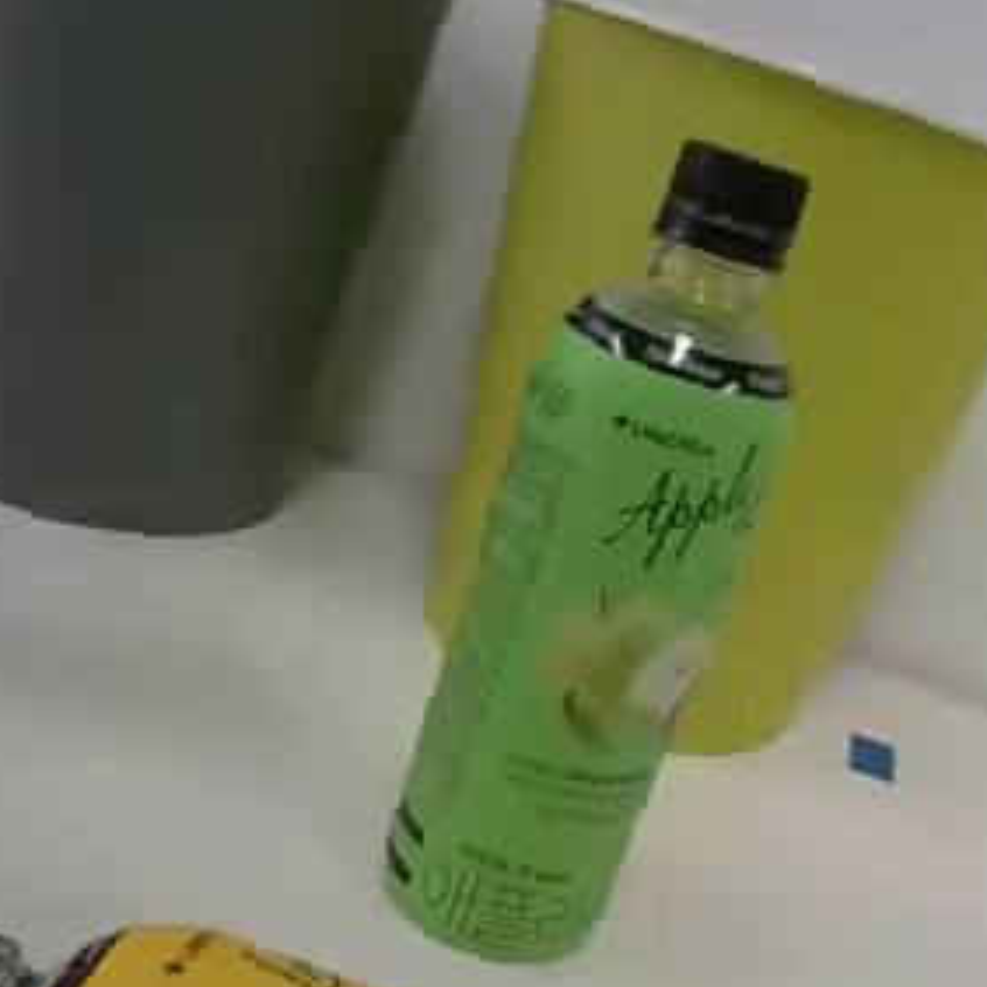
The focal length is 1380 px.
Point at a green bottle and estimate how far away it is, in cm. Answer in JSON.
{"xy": [638, 474], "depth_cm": 30.4}
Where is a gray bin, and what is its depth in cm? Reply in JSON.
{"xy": [152, 173], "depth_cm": 46.8}
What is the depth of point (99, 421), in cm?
51.0
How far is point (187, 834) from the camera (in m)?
0.377
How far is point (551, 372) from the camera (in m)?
0.311
